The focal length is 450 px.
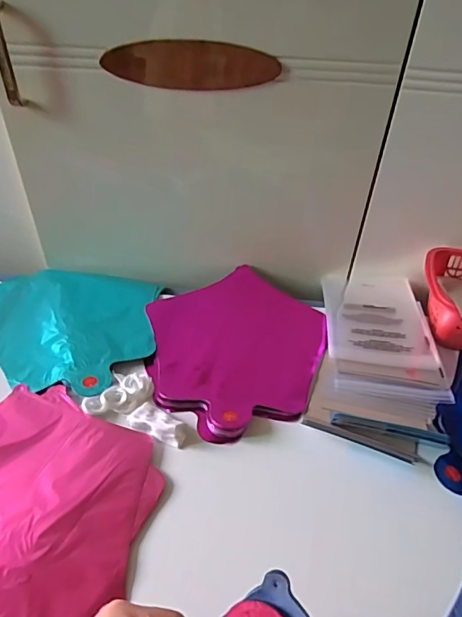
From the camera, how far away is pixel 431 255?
0.610 meters

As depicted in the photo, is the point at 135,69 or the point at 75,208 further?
the point at 75,208

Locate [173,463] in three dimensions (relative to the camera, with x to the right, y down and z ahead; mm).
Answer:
(-57, 151, 445)

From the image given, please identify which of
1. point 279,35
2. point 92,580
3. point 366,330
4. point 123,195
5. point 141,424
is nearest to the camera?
point 92,580

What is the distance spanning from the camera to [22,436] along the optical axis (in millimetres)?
455

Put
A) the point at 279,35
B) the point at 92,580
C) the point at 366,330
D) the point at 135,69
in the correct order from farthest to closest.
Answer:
the point at 279,35, the point at 366,330, the point at 135,69, the point at 92,580

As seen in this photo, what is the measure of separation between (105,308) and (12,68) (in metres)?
0.297

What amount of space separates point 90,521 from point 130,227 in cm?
40.4

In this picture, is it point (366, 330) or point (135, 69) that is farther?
point (366, 330)

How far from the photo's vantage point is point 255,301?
0.610 m

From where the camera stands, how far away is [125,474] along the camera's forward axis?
0.428 metres

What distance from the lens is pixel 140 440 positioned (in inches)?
18.09

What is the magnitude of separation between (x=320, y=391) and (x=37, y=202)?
1.504 ft

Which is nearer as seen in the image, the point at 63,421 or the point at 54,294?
the point at 63,421

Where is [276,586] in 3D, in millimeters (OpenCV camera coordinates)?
(28, 169, 276)

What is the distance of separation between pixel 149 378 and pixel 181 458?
102 mm

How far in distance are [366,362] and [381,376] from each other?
0.023 metres

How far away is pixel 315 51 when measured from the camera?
0.722 metres

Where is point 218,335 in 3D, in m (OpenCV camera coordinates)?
(-0.015, 0.033, 0.569)

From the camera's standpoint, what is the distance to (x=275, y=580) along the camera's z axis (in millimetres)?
278

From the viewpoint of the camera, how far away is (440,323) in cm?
56.7

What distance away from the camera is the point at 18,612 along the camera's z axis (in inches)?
13.40

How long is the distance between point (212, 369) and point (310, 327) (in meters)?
0.144
